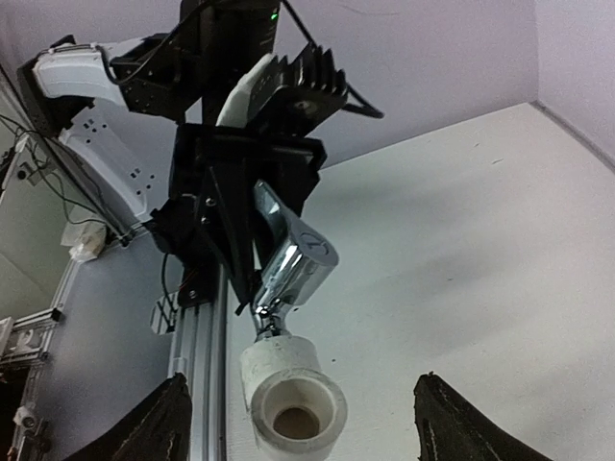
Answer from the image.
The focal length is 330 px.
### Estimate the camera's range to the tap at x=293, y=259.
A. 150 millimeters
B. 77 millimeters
A

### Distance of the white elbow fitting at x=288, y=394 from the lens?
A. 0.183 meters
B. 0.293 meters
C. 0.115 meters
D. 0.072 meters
C

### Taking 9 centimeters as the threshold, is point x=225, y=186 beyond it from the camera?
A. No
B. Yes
B

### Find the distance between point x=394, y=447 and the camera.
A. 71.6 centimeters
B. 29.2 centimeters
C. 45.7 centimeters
B

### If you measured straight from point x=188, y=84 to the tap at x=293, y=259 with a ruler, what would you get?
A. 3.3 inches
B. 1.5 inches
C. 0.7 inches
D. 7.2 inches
D

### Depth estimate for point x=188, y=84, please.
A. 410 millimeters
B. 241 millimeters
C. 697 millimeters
B

